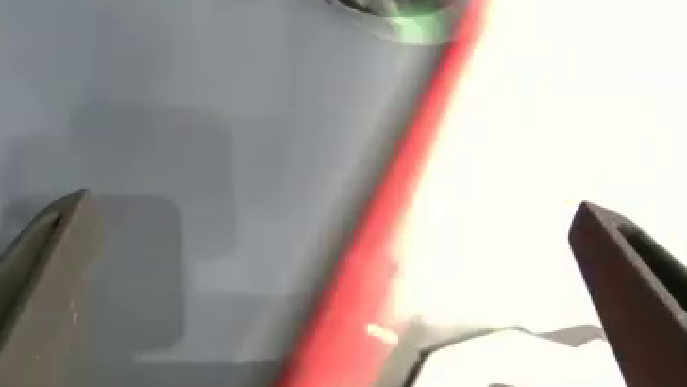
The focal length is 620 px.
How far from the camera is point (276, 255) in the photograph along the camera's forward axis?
0.177 meters

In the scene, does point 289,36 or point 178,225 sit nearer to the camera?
point 178,225

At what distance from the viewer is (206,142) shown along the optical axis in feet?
0.623

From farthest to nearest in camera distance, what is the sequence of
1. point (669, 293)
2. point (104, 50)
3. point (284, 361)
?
1. point (104, 50)
2. point (284, 361)
3. point (669, 293)

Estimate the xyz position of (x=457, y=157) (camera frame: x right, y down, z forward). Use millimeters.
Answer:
(40, -12, 223)

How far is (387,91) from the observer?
0.204 m

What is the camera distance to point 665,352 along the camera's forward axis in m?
0.099

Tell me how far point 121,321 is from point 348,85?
102 millimetres

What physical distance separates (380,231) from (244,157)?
0.047 meters

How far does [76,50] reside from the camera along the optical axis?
7.80 inches

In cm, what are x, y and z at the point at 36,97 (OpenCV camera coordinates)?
(-9.7, -3.0, 19.0)

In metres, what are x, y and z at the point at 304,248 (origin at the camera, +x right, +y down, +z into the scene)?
(-0.011, 0.016, 0.179)

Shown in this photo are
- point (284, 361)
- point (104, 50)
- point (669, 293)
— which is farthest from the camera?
point (104, 50)

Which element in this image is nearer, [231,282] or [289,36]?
[231,282]

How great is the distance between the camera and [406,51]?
0.211 m

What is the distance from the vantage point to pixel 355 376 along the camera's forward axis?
0.190 metres

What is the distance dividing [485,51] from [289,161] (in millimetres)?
83

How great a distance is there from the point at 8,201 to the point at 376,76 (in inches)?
4.76

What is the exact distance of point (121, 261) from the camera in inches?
6.76

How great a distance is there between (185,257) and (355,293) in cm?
5.0

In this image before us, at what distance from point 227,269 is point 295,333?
1.06 inches

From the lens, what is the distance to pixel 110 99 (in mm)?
193

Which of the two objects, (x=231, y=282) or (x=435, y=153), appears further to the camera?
(x=435, y=153)
